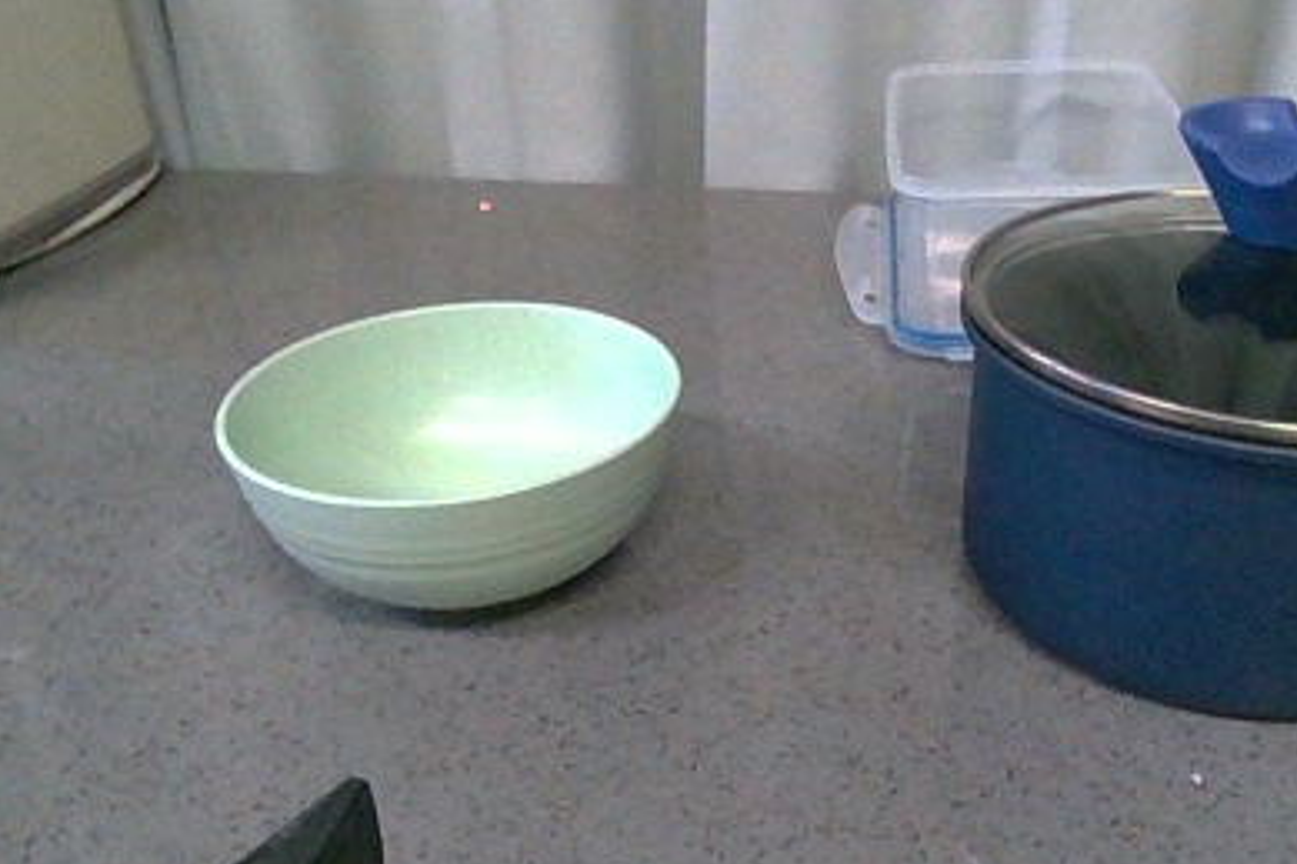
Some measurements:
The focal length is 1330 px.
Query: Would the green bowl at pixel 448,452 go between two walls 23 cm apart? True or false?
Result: True
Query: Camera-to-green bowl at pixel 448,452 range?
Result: 44.2 cm
